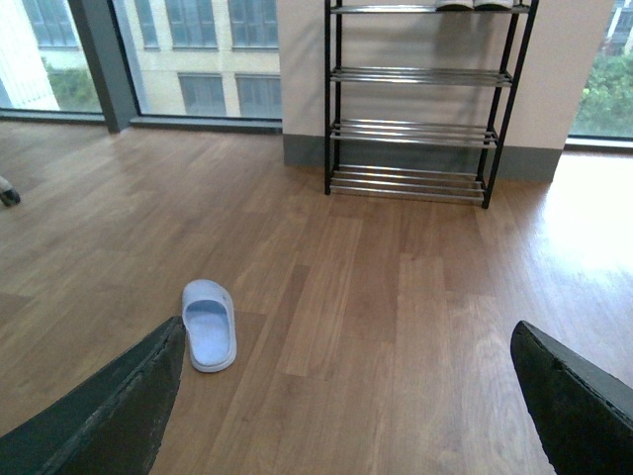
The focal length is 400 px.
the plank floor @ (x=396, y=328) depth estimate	77.8cm
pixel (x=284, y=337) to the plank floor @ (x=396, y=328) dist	22.1cm
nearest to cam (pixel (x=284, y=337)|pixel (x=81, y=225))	pixel (x=284, y=337)
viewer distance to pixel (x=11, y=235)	109.6cm
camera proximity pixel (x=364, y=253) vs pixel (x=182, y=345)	pixel (x=182, y=345)
